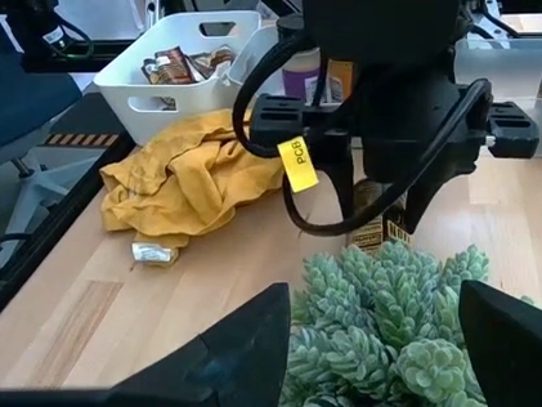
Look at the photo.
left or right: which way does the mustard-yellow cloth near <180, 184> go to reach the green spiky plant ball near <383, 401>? right
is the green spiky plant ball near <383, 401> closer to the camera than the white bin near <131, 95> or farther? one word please closer
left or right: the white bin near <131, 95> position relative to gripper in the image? left
